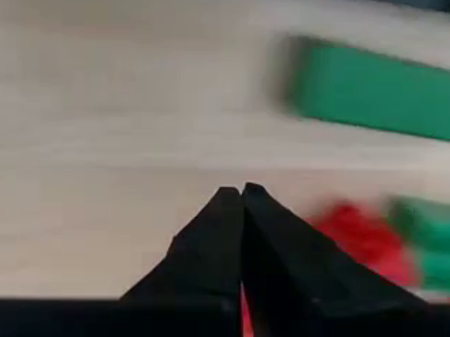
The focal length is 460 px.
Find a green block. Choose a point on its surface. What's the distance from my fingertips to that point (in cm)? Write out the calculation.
Where the fingertips would meet: at (243, 202), depth ≈ 10.9 cm
Green block: at (362, 88), depth ≈ 14.5 cm
Forward = object depth - fingertip depth = 14.5 - 10.9 = 3.6 cm
Right of the fingertips ≈ 4.1 cm
Down from the fingertips ≈ -3.0 cm
Total distance = √(forward² + right² + down²) = √(3.6² + 4.1² + (-3.0)²) = 6.2 cm
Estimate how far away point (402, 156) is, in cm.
17.6
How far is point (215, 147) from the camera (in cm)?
15.2
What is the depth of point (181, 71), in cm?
13.8
